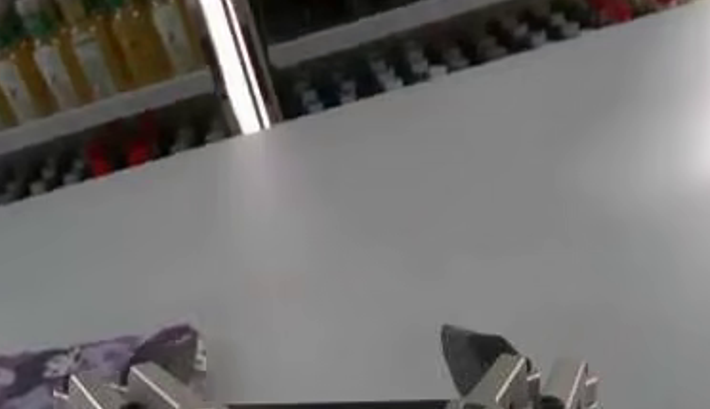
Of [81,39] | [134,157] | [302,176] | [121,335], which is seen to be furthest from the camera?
[134,157]

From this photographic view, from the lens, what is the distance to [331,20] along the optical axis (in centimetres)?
108.5

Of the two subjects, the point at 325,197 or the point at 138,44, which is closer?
the point at 325,197

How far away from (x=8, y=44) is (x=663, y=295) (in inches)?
42.38

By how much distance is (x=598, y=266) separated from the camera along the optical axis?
33.6cm

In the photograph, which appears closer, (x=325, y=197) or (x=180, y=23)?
(x=325, y=197)

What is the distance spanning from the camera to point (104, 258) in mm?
456

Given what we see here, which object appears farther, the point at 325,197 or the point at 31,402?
the point at 325,197

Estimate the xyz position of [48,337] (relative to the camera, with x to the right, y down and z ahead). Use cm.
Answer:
(-19.6, 8.5, 38.8)

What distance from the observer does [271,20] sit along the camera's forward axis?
3.500 feet

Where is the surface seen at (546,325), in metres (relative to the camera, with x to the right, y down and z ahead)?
(0.090, 0.058, 0.308)

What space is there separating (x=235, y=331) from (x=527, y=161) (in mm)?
224

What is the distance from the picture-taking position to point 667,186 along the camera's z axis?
0.379 meters

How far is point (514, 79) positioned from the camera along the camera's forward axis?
1.809ft

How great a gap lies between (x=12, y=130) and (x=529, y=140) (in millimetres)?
939

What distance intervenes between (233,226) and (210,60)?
22.82 inches

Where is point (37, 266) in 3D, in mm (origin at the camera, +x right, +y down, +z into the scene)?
(-246, 48, 469)

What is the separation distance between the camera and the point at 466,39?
1.321 m

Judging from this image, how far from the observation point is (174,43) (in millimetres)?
1046

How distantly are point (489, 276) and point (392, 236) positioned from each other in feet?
0.241

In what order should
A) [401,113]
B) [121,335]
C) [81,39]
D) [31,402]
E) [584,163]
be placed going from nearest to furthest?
[31,402]
[121,335]
[584,163]
[401,113]
[81,39]

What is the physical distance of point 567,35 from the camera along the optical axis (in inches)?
46.82

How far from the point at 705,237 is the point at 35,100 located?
104.9 centimetres
